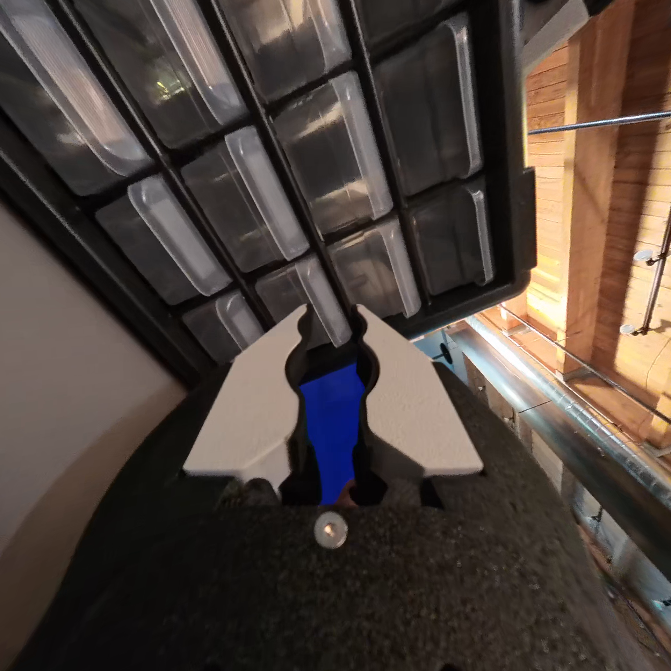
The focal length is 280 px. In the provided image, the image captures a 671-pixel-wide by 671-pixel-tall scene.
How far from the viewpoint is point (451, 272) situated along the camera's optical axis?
162 mm

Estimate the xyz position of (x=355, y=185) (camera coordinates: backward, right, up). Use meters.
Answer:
(-0.133, 0.010, 0.071)

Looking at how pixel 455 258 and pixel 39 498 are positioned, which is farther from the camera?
pixel 455 258

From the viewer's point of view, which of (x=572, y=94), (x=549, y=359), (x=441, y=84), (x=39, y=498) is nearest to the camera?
(x=39, y=498)

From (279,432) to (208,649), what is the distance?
1.48 inches

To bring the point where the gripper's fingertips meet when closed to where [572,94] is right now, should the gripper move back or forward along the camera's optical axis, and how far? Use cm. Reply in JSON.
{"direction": "forward", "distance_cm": 217.5}

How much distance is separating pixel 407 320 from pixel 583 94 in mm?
3510

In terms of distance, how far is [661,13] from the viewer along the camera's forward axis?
1.94 m

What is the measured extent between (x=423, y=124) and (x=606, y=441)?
441.6 centimetres

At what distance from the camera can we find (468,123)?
119 mm

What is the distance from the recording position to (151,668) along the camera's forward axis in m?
0.04

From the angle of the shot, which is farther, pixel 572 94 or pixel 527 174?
pixel 572 94

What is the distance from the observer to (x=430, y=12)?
0.343 feet

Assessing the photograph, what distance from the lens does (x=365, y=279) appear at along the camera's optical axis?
0.16m

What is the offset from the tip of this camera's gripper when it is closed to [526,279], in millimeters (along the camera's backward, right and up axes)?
(-5, 108, 16)

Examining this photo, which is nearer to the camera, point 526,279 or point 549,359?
point 526,279

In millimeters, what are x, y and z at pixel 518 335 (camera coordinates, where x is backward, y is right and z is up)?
(-4878, 3164, 3)

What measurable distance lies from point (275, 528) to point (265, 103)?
14.6 centimetres

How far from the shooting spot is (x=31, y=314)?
109 millimetres

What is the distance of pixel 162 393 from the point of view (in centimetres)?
15.5

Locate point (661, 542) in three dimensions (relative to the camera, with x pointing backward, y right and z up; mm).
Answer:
(-2614, 3026, -1926)

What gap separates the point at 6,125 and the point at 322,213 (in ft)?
0.41

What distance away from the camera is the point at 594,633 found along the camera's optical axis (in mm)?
41

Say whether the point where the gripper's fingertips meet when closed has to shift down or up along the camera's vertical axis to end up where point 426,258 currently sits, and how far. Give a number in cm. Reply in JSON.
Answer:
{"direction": "up", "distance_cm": 2.8}

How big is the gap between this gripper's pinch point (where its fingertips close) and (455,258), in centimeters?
7.4

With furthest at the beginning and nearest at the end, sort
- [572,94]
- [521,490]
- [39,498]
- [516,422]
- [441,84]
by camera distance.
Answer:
[516,422]
[572,94]
[441,84]
[39,498]
[521,490]

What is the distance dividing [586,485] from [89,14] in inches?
187.37
